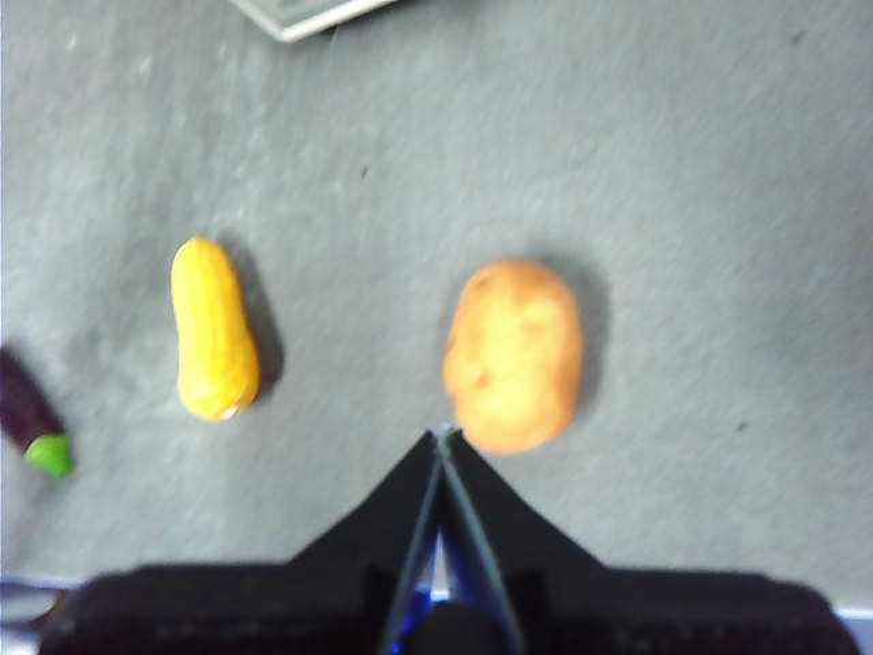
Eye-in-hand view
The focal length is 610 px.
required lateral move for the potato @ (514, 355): Right
